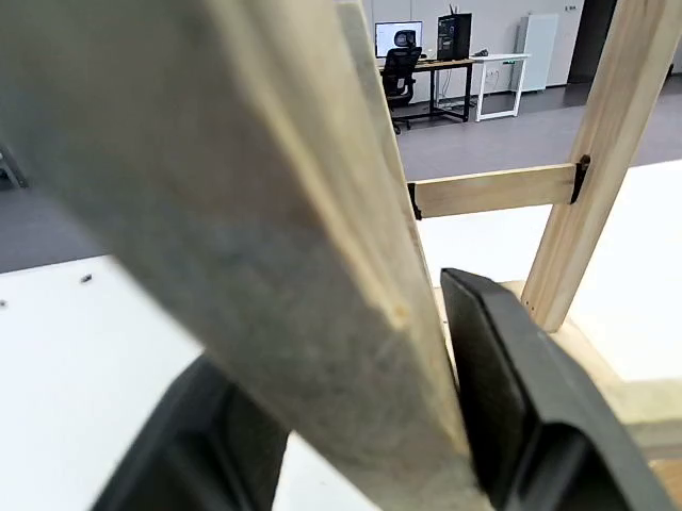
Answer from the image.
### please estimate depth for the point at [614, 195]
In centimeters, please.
20.2

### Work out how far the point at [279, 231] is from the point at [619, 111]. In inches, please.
8.8

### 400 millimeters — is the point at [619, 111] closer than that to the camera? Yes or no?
Yes.

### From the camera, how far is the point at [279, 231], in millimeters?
44

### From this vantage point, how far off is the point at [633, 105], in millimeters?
174

